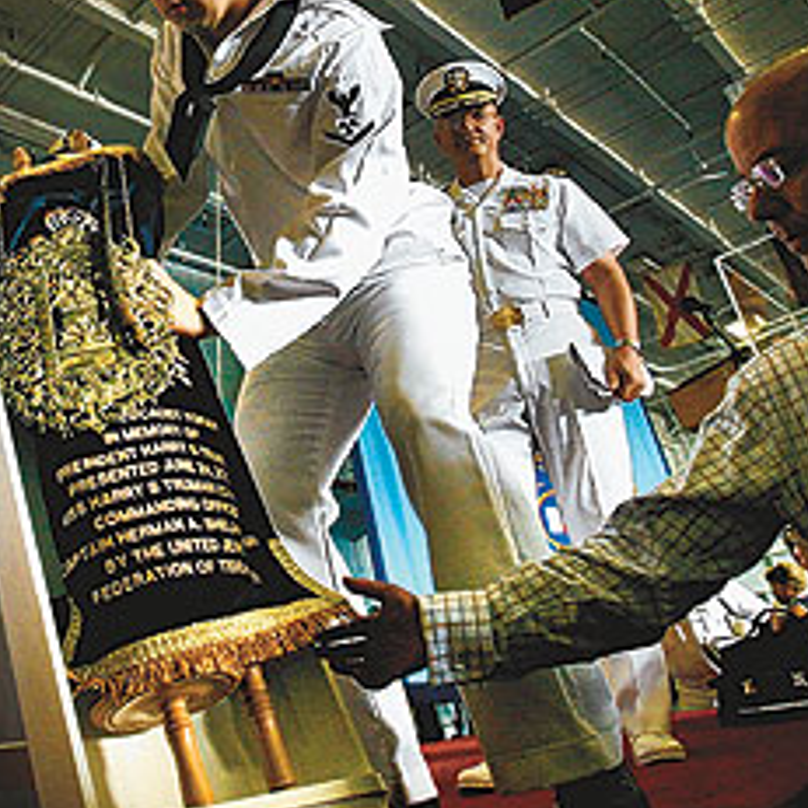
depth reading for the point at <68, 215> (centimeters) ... 178
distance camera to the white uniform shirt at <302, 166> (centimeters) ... 194
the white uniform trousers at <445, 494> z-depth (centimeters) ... 175
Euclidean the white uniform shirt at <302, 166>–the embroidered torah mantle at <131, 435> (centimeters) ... 67
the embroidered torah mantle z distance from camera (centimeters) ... 154
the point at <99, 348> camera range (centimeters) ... 161
